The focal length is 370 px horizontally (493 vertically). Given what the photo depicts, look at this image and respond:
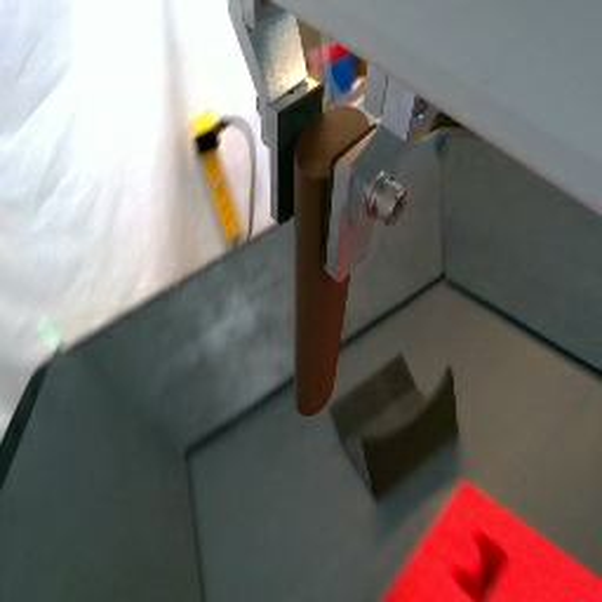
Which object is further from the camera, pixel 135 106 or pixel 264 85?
pixel 135 106

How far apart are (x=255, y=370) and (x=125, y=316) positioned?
0.232m

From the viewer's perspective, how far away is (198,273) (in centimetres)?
65.1

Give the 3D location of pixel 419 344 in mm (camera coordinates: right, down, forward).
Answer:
(196, 48, 572)

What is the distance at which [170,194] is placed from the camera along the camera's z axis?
0.707m

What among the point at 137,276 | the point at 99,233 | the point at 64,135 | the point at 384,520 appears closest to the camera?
the point at 384,520

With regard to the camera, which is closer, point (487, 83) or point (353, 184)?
point (487, 83)

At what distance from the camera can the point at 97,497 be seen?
0.417 m

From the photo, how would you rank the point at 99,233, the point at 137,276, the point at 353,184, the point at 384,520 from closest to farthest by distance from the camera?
the point at 353,184, the point at 384,520, the point at 99,233, the point at 137,276

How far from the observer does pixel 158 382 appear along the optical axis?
0.594m

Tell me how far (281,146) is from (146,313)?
1.827ft

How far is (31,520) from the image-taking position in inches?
14.08

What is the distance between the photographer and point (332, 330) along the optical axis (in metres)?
0.179

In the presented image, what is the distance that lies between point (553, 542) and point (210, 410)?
450 mm

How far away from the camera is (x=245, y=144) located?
0.723 m

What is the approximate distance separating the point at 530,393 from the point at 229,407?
0.419 meters

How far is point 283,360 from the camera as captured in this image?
612 millimetres

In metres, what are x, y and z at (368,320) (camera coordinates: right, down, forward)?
(0.128, 0.023, 0.639)

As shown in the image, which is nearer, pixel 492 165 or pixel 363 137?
pixel 363 137

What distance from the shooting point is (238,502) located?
47.9 centimetres

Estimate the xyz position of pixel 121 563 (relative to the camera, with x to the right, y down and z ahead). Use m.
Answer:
(-0.178, 0.201, 0.376)

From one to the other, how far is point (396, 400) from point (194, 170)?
493 mm

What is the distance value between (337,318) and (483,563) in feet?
0.795
